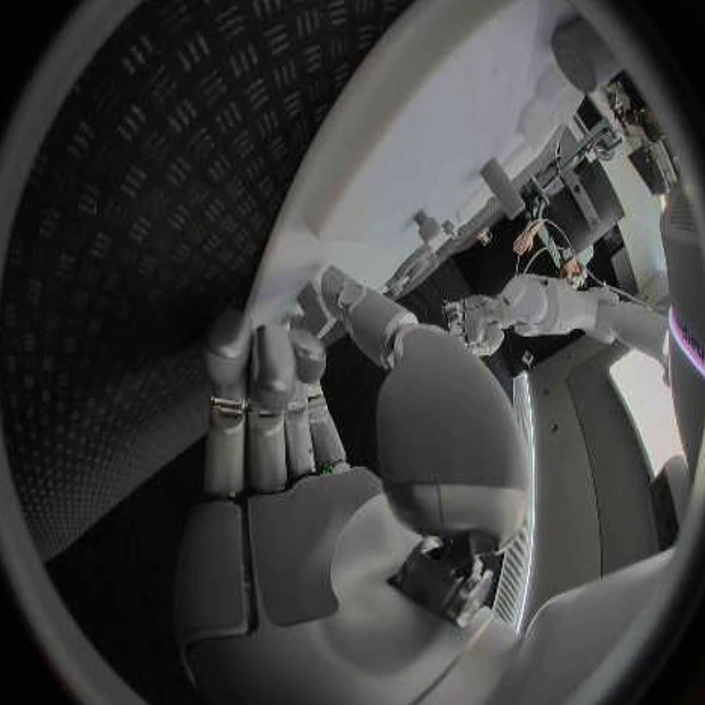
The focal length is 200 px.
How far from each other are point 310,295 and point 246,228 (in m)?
0.056

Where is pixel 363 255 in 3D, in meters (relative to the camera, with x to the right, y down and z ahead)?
(0.008, -0.058, 0.146)

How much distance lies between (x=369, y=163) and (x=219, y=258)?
6.0 cm

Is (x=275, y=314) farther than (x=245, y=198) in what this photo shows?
Yes

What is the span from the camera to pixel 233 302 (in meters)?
0.091

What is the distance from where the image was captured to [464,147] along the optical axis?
7.0cm

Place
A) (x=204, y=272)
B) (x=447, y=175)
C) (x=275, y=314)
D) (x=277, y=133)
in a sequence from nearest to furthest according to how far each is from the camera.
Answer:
(x=277, y=133) → (x=204, y=272) → (x=447, y=175) → (x=275, y=314)

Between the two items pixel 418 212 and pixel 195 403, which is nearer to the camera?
pixel 418 212

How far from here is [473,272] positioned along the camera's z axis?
2.363 meters

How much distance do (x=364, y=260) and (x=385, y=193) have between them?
0.085m

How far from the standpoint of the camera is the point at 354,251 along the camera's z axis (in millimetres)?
128

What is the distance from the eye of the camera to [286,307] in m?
0.126

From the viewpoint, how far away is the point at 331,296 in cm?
11.2

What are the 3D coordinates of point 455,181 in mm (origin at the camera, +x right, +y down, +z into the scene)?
(66, -87, 103)

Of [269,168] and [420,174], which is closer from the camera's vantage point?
[269,168]

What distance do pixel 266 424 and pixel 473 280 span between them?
294.1cm

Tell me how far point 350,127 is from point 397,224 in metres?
0.063

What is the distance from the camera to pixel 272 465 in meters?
0.085

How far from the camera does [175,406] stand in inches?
4.64

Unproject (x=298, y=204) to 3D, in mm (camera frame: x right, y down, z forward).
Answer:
(-19, -42, 64)

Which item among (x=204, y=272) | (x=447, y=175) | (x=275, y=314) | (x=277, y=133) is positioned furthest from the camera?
(x=275, y=314)

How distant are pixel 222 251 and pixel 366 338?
6.9 centimetres

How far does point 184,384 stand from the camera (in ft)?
0.355
